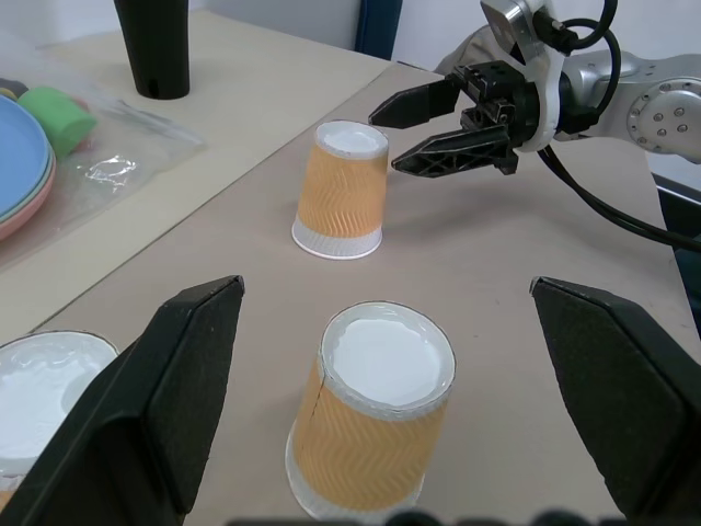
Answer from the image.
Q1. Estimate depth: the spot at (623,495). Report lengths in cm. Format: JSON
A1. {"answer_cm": 7.0}

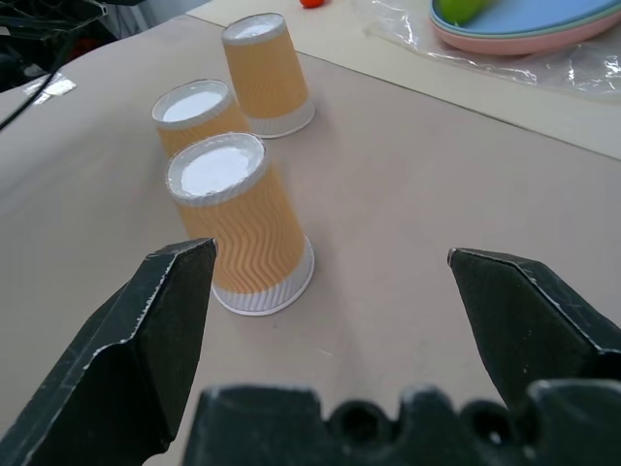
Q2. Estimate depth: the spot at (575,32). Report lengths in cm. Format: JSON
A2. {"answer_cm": 31.4}

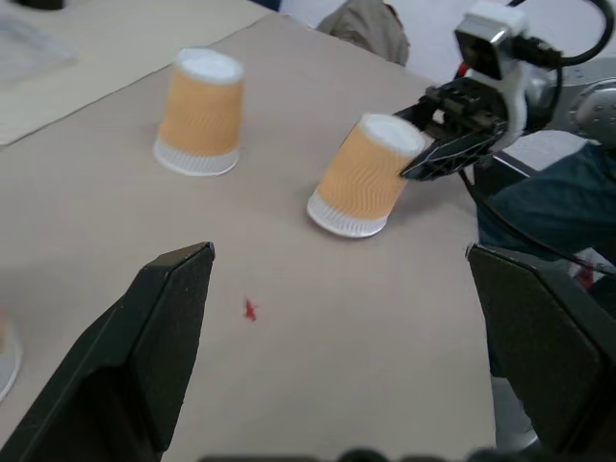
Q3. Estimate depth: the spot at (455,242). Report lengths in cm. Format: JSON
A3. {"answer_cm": 37.3}

